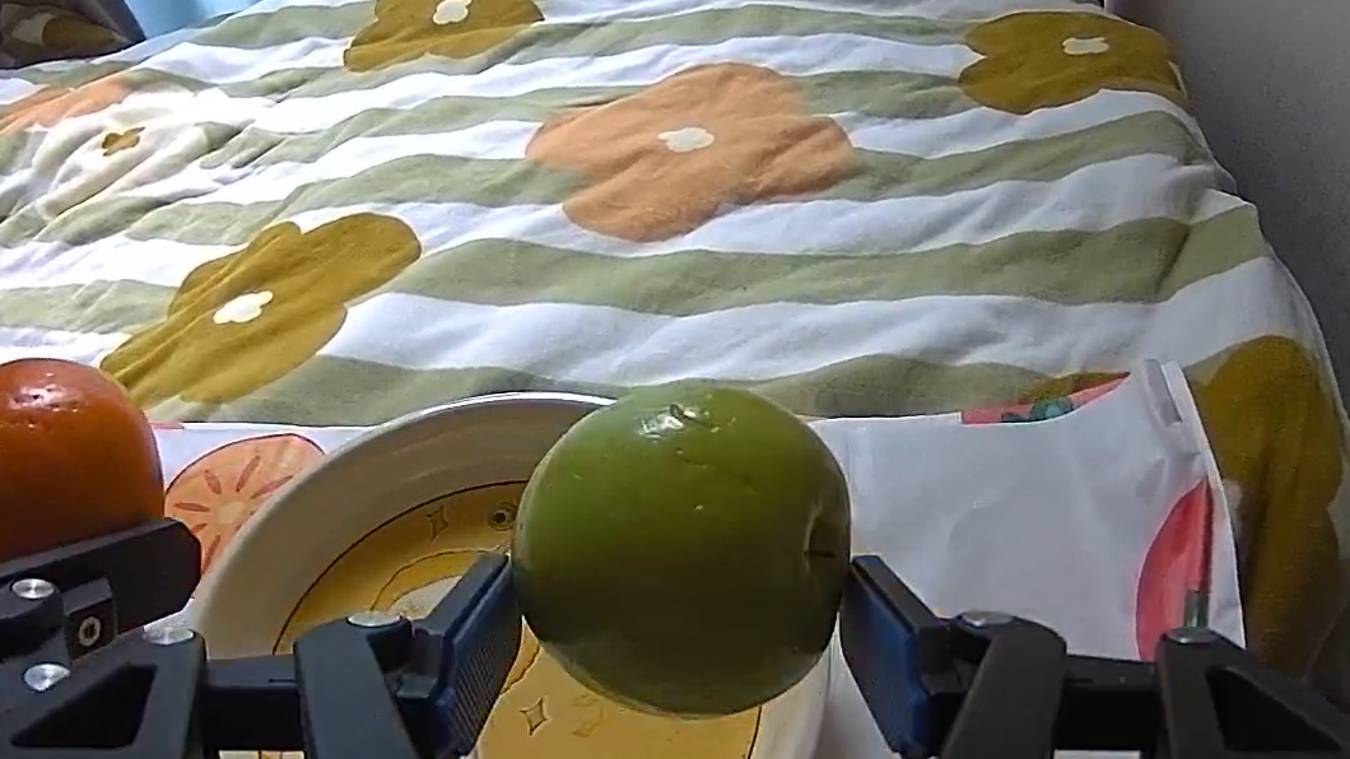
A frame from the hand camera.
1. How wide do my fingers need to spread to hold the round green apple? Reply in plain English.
I'd estimate 0.046 m.
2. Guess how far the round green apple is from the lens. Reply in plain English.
Looks like 0.119 m.
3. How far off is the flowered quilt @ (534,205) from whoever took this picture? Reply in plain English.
Its depth is about 0.791 m.
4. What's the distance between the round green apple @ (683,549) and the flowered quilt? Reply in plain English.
It's about 0.698 m.
